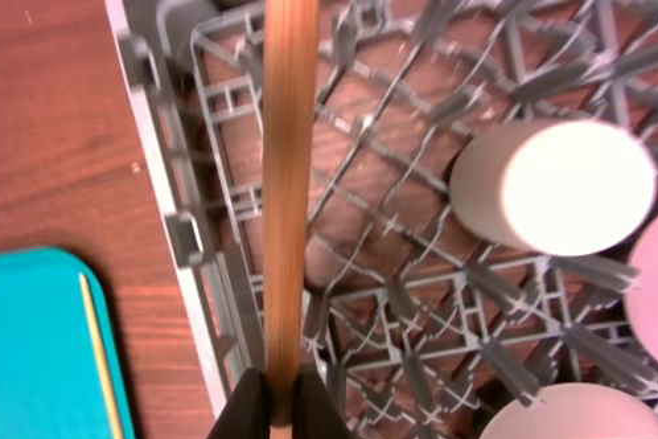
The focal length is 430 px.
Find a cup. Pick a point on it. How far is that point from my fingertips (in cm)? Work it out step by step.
Where the fingertips would meet: at (277, 393), depth: about 9.5 cm
Cup: at (551, 176), depth: about 17.5 cm
Forward = object depth - fingertip depth = 17.5 - 9.5 = 8.0 cm
Right of the fingertips: about 11.2 cm
Down from the fingertips: about -5.9 cm
Distance = sqrt(forward^2 + right^2 + down^2) = sqrt(8.0^2 + 11.2^2 + (-5.9)^2) = 15.0 cm
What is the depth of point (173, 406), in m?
0.351
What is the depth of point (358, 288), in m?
0.304
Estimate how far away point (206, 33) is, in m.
0.289
